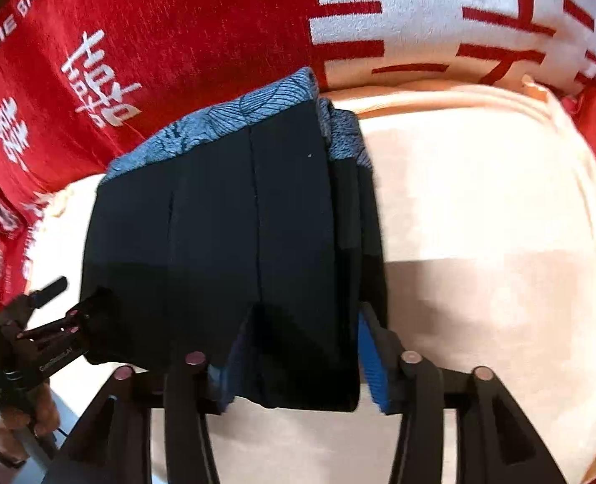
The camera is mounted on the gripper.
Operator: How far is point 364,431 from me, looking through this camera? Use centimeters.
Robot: 13.5 centimeters
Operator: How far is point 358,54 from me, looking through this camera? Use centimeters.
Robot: 16.1 centimeters
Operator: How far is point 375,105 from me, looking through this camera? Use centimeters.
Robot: 19.5 centimeters
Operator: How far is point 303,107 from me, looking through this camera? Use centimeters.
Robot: 12.3 centimeters
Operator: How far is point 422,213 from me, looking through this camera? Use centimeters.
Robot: 16.8 centimeters
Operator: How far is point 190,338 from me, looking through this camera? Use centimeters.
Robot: 12.8 centimeters
